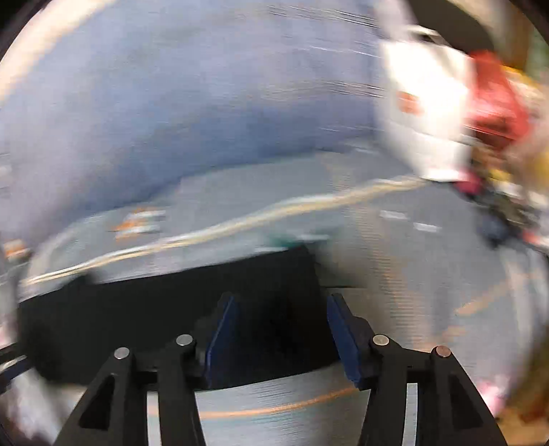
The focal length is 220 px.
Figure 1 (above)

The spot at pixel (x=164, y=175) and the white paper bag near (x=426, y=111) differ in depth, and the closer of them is the white paper bag near (x=426, y=111).
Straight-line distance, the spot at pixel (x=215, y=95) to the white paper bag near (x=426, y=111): 323 millimetres.
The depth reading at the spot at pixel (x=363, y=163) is 325 millimetres.
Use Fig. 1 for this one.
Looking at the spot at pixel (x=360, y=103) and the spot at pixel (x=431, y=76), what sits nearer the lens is the spot at pixel (x=431, y=76).
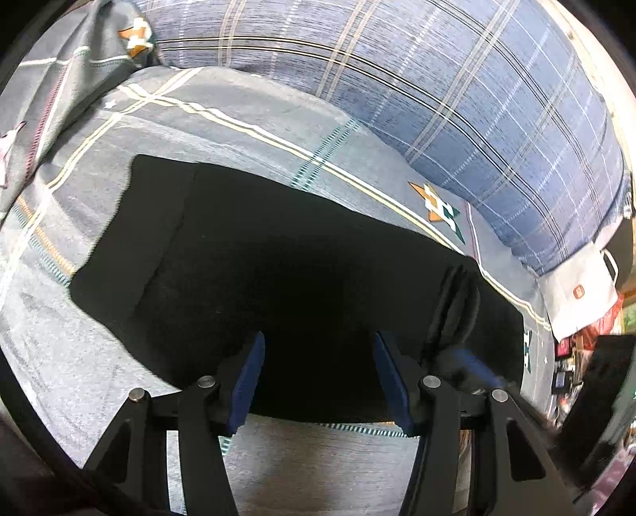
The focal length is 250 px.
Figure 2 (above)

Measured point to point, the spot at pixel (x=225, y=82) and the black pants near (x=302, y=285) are 290 millimetres apart.
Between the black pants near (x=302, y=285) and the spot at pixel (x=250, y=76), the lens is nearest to the black pants near (x=302, y=285).
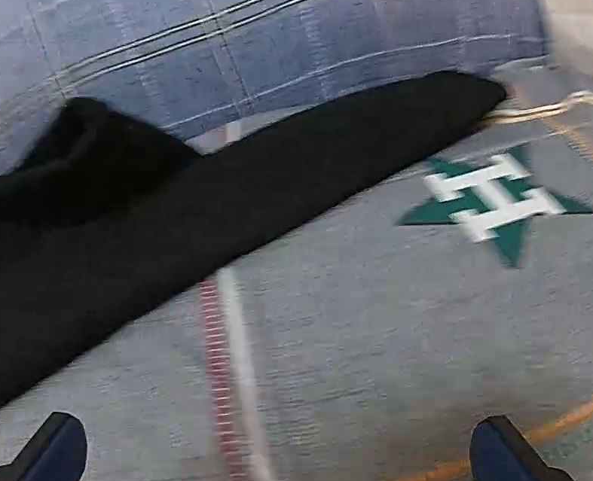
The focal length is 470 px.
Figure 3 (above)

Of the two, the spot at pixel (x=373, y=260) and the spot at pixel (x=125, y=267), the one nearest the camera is the spot at pixel (x=373, y=260).
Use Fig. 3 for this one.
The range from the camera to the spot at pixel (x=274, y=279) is 204 millimetres.
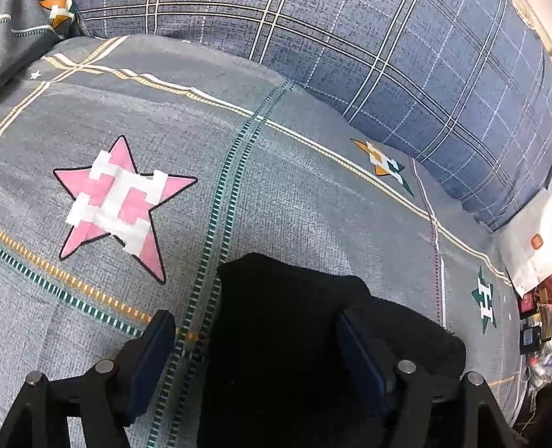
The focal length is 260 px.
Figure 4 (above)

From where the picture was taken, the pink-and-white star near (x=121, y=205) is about 144 millimetres away.
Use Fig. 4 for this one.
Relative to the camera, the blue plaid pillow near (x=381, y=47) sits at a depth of 279 millimetres.
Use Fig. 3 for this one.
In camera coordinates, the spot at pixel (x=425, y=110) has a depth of 292 millimetres.
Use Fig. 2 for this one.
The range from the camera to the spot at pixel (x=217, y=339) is 124 millimetres.
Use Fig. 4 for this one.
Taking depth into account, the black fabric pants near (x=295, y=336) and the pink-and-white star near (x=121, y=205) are 129 millimetres apart.
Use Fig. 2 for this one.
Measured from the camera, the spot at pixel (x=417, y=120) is 260 millimetres away.
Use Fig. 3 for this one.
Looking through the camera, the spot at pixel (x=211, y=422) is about 158 millimetres away.
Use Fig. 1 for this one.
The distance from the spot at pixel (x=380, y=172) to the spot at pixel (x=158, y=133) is 362 millimetres.
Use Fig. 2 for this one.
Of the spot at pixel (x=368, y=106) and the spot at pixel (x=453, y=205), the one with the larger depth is the spot at pixel (x=453, y=205).
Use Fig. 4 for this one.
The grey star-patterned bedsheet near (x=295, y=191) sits 207 millimetres from the camera.
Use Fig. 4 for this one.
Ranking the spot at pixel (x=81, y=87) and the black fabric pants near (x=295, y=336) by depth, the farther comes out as the spot at pixel (x=81, y=87).
